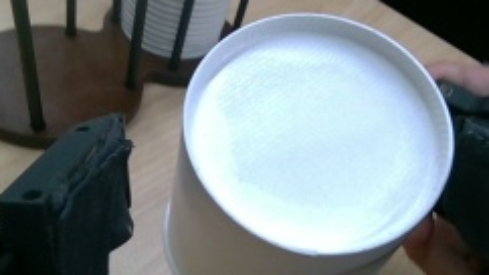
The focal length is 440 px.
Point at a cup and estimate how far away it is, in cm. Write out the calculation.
Location: (316, 154)
Endpoints: (182, 149), (440, 189)
Size in the image = √((440 - 182)² + (189 - 149)²) = 261 px
Physical size ≈ 5.1 cm
Distance = focal length × physical size / size in the image = 440 × 5.1 / 261 = 8.6 cm
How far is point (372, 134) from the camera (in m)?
0.09
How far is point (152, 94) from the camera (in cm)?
30.2
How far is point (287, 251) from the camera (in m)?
0.10
